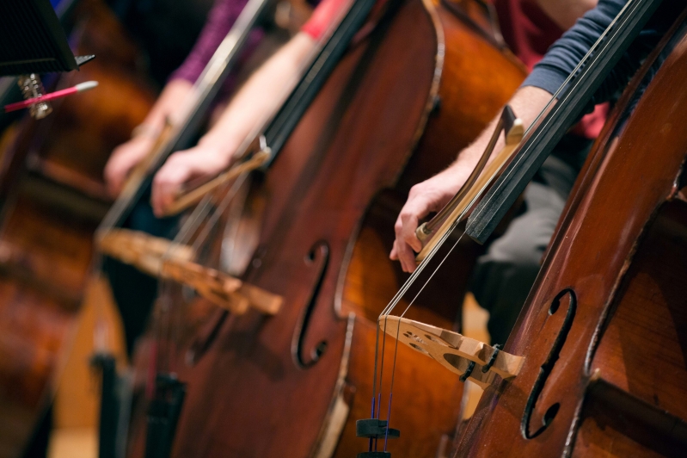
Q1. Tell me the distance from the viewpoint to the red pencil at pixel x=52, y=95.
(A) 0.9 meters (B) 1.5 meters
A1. B

